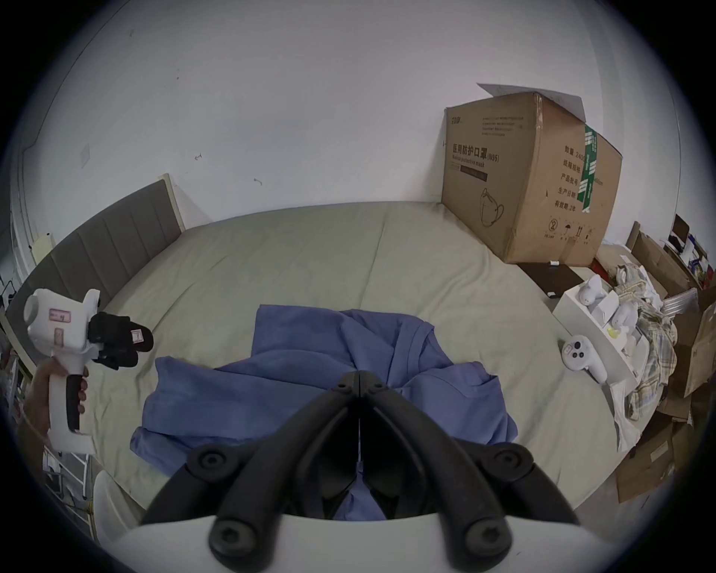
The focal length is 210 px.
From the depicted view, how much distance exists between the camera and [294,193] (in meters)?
0.954

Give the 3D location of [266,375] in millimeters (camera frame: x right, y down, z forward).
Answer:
(-132, 128, 272)

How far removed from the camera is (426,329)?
32.8 cm

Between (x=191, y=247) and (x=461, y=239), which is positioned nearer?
(x=461, y=239)

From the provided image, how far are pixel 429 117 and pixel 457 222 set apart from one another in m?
0.528

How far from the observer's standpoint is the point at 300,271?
1.672 feet

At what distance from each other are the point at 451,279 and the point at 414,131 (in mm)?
764

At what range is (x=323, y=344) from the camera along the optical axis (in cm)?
32.1

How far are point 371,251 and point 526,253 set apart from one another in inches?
18.43

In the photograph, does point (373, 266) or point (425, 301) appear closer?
point (425, 301)

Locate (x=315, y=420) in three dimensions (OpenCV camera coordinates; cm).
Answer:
(-1.5, 4.8, 6.5)

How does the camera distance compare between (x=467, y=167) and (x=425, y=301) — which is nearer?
(x=425, y=301)

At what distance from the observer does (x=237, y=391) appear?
0.787 feet

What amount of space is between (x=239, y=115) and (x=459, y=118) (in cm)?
98.5

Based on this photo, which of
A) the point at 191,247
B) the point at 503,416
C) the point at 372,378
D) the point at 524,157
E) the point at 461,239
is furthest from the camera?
the point at 191,247

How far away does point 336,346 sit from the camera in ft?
1.041

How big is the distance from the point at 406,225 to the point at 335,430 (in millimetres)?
719

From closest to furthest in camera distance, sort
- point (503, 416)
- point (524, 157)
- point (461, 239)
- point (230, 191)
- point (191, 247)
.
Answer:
point (503, 416) → point (524, 157) → point (461, 239) → point (191, 247) → point (230, 191)

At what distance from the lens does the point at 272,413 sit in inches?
8.76

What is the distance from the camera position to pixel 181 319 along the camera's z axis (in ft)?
1.251

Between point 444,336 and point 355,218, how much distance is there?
59.7 cm

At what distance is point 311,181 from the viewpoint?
0.923 meters

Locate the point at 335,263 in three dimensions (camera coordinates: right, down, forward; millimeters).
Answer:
(-55, -59, 529)
